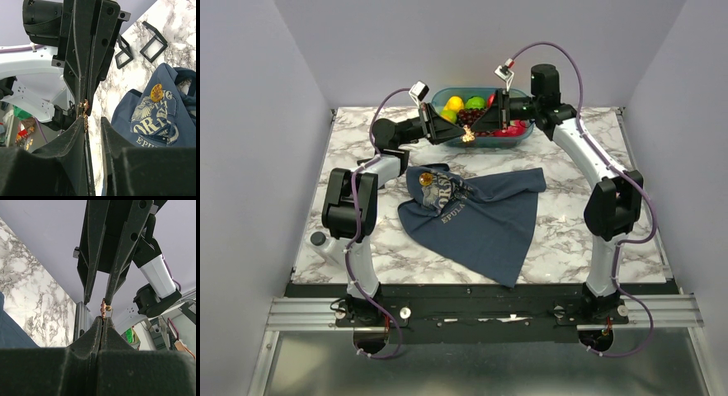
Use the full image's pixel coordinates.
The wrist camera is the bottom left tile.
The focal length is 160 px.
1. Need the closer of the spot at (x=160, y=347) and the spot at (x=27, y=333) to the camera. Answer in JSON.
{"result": "spot at (x=27, y=333)"}
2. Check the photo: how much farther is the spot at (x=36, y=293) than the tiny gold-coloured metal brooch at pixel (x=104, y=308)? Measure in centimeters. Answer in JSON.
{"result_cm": 44.3}
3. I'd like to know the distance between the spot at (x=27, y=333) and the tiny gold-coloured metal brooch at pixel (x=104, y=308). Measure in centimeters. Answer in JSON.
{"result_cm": 38.9}
